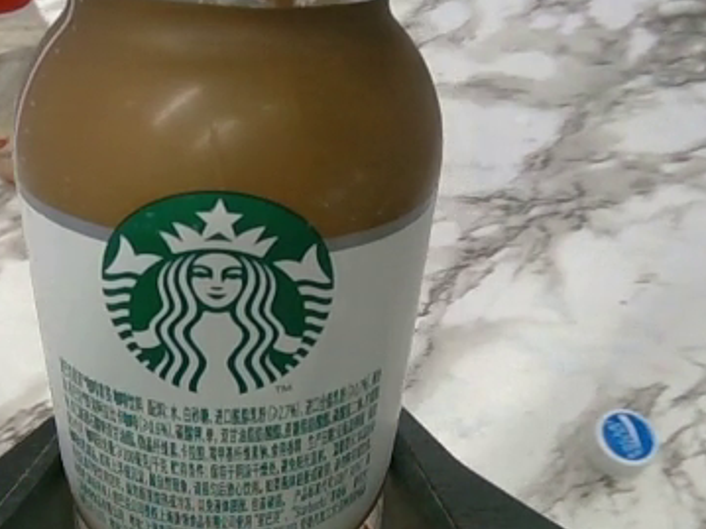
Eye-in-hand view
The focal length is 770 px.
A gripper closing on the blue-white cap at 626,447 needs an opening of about 29 mm.
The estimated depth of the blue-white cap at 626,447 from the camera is 362 mm.
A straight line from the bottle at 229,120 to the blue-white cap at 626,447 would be 344 mm long.
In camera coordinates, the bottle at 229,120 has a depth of 75 mm.
